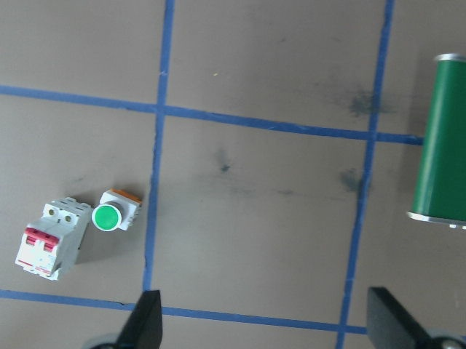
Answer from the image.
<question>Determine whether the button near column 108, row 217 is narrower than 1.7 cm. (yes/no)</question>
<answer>No.</answer>
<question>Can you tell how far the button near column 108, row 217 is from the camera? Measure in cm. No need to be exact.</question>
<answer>36</answer>
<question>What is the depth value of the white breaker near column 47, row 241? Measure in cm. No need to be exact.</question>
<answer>34</answer>
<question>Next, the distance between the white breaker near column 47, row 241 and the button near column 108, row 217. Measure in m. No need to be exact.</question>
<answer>0.06</answer>
